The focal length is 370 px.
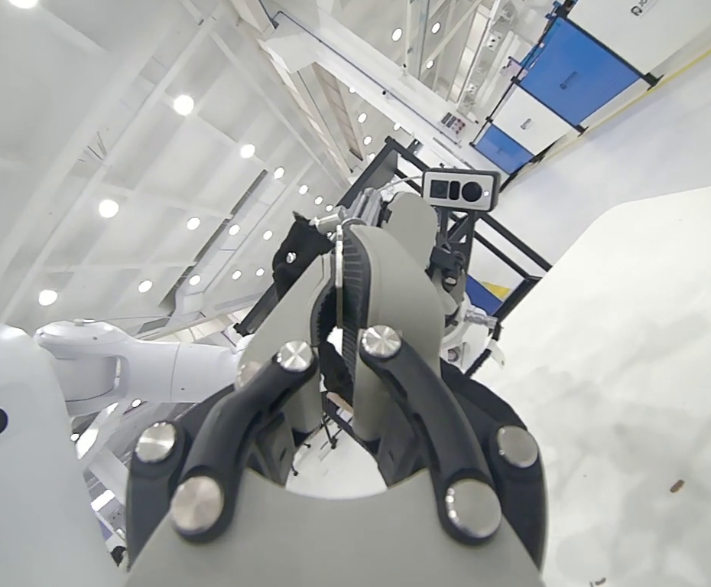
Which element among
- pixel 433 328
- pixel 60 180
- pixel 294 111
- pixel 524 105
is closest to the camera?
pixel 433 328

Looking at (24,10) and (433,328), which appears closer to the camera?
(433,328)

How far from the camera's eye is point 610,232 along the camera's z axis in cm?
56.9

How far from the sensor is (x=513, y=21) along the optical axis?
4.751 m

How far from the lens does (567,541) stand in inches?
11.11

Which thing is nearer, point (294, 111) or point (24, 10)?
point (24, 10)

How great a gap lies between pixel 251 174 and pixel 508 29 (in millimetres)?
4490

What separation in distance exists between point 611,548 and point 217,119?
4.997 meters

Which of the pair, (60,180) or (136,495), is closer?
(136,495)

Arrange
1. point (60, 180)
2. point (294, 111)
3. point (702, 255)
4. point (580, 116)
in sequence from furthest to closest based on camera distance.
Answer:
point (294, 111) > point (580, 116) > point (60, 180) > point (702, 255)

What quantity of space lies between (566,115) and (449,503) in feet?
17.570

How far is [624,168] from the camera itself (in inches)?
96.34

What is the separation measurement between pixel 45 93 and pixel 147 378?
11.230 feet

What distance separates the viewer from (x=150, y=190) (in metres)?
4.233

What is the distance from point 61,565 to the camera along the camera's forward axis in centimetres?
32.2

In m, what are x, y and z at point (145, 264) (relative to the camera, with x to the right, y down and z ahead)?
(-3.020, -0.424, 5.074)

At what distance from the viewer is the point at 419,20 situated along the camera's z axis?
196.91 inches

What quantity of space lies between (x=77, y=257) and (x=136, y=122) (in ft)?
5.940

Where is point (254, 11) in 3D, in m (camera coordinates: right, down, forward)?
(-0.980, -2.658, 3.078)

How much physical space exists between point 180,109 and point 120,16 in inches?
46.08

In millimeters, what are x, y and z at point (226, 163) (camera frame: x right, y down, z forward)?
(-1861, -1846, 4930)

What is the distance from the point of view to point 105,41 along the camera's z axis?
2.601 m

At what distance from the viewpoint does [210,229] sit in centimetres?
570.0
